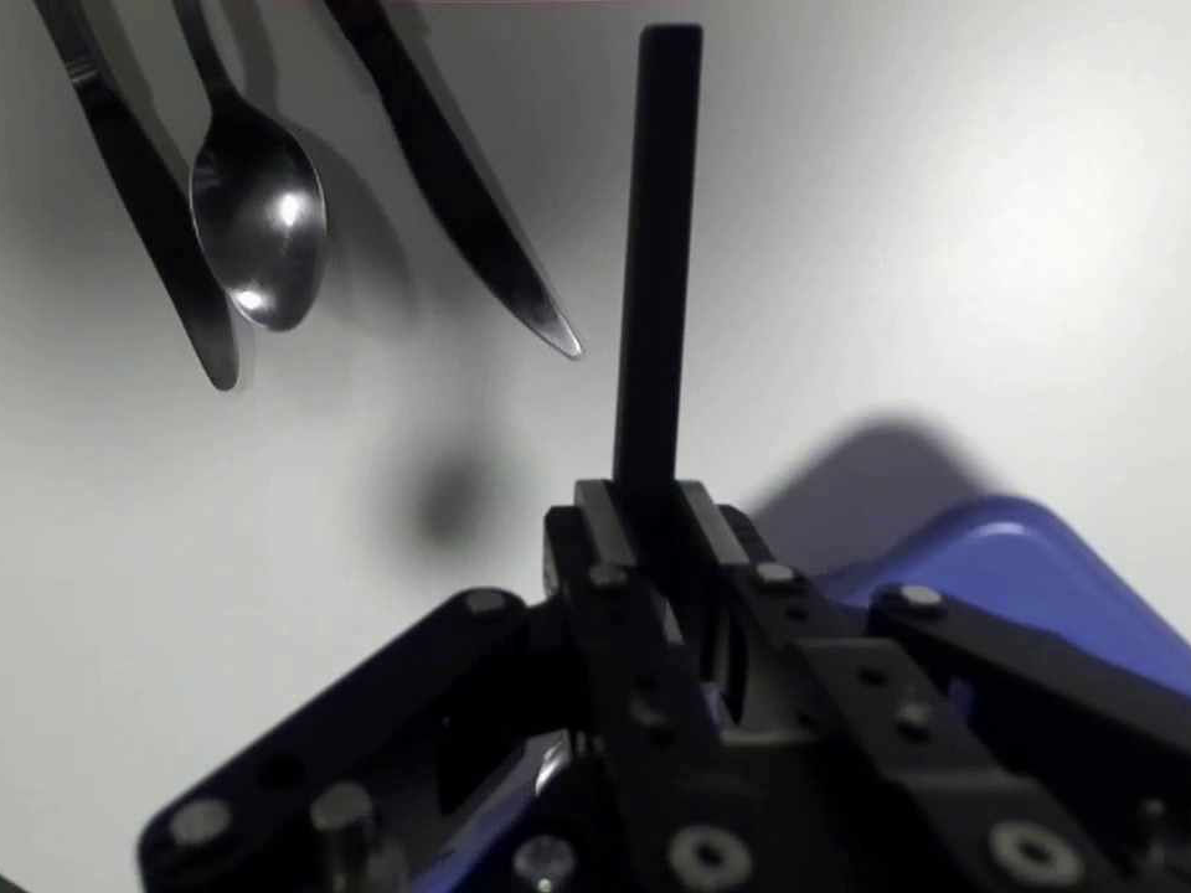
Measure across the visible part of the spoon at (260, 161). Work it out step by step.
True span ≈ 3.4 cm
Endpoints: (191, 169), (308, 156)
Apparent span = √((308 − 191)² + (169 − 156)²) = 118 px
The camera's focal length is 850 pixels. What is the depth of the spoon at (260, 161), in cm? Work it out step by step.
Depth = focal length × true span / apparent span = 850 × 3.4 / 118 = 24.5 cm
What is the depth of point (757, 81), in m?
0.223
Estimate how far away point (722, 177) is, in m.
0.235
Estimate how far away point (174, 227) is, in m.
0.258
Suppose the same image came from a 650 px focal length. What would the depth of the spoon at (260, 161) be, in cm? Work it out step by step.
Depth = focal length × true span / apparent span = 650 × 3.4 / 118 = 18.7 cm
